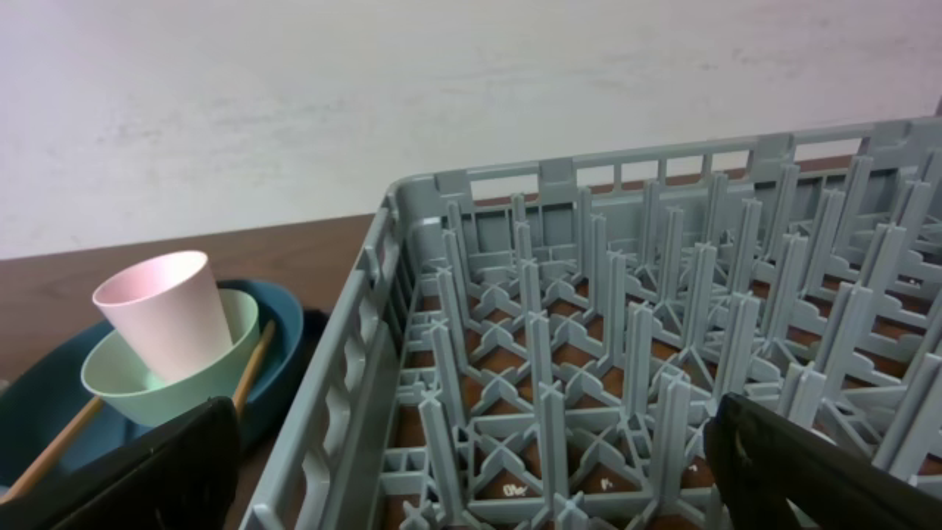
How far is the cup at (158, 302) from the end of the gripper fingers in centimeters?
about 29.8 centimeters
Is the wooden chopstick at (50, 455) positioned less than 20 centimeters from the arm's fingertips?
no
